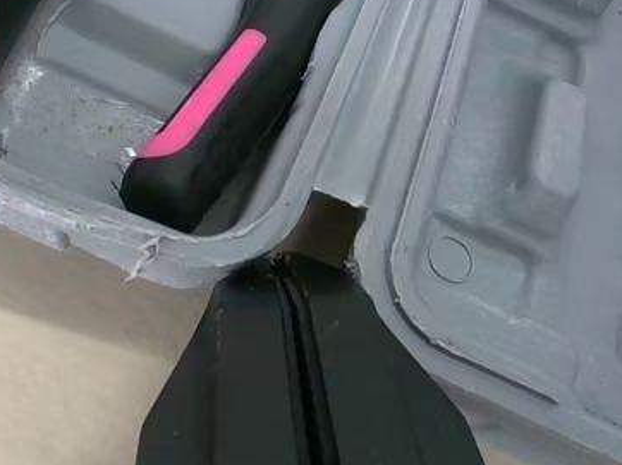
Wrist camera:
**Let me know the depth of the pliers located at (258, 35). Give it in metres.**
It's 0.102 metres away.

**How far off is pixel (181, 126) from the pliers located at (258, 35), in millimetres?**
Best guess: 20 millimetres.

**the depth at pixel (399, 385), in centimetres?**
I'd say 7.0 centimetres.

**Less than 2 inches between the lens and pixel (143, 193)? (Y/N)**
N.

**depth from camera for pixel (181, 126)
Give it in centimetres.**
Maybe 9.3 centimetres.

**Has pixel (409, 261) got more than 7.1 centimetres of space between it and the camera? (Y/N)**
Y.

